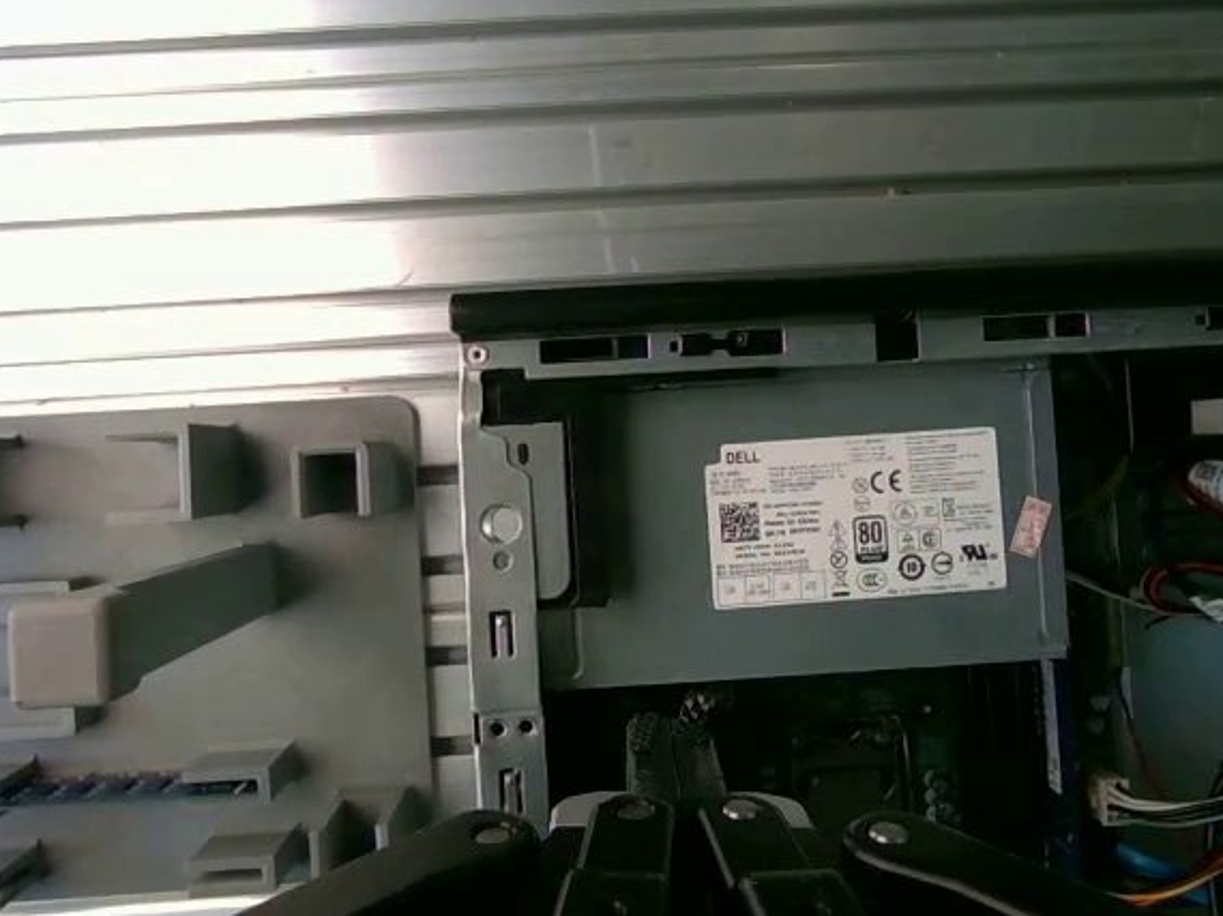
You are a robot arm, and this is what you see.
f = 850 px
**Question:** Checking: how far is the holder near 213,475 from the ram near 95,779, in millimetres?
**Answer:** The distance is about 142 mm.

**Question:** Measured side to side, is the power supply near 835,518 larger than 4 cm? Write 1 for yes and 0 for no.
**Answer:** 1

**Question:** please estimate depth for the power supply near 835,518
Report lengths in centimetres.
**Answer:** I'd estimate 22.1 cm.

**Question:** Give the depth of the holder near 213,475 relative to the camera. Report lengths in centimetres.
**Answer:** It's roughly 34.8 cm from the lens.

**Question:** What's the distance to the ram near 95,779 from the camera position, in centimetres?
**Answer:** It's 35.7 cm away.

